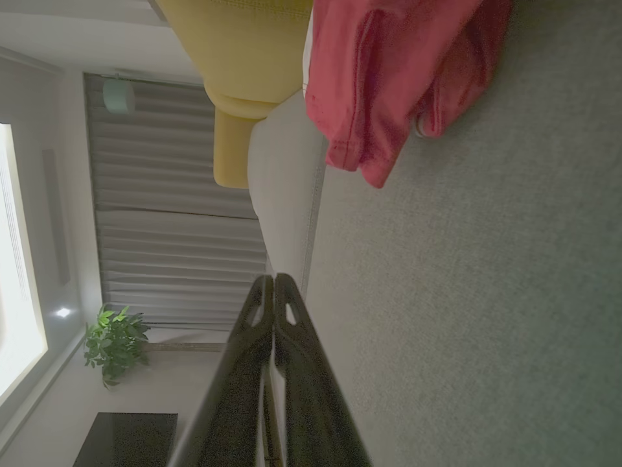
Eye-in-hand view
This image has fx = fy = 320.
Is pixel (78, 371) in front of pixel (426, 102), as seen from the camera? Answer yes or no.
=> No
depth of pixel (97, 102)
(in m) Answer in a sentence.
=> That's 3.22 m.
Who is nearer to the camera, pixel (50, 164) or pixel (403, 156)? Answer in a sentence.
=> Pixel (403, 156) is nearer.
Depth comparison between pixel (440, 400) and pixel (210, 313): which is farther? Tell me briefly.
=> Pixel (210, 313).
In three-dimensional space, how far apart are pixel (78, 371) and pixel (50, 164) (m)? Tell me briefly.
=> Roughly 2.20 m.
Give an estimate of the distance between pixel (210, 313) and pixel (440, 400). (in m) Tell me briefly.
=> Close to 4.37 m.
